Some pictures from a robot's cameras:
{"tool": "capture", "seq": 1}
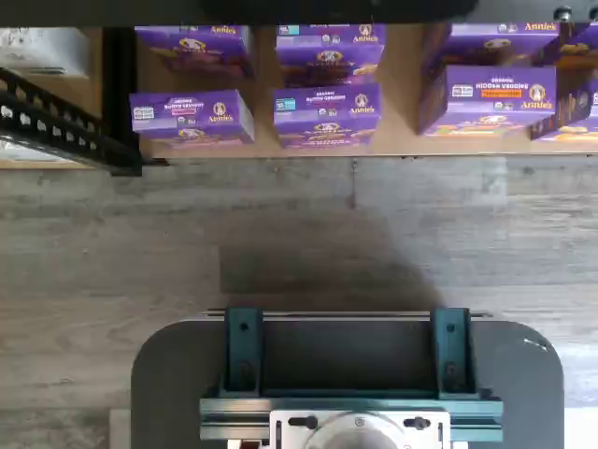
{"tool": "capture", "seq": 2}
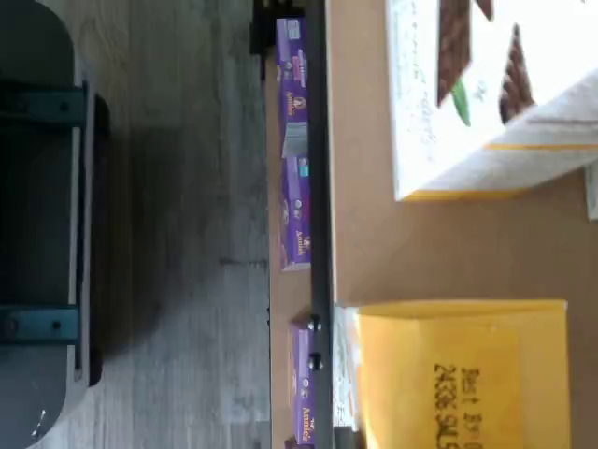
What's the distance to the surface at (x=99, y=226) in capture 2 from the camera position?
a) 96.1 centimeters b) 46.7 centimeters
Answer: a
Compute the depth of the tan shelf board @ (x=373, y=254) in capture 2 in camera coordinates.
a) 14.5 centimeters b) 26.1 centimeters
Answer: b
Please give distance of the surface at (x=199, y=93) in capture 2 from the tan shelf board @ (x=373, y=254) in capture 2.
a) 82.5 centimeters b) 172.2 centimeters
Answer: a
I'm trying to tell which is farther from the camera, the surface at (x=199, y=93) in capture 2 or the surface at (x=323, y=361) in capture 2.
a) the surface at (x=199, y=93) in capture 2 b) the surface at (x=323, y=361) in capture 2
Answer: a
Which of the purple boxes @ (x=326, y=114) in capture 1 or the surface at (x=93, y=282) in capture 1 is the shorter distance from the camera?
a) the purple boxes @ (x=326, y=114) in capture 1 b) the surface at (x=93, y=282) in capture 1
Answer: a
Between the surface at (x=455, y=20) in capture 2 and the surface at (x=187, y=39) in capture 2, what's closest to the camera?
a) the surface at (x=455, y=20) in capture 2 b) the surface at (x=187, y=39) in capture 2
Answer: a
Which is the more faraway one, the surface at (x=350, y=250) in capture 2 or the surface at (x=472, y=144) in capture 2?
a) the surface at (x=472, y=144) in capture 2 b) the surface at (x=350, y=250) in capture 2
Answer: b
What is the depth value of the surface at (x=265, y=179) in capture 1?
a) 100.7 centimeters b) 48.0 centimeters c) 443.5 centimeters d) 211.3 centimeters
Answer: a
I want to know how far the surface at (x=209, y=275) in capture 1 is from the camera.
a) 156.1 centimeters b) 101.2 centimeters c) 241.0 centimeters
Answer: b
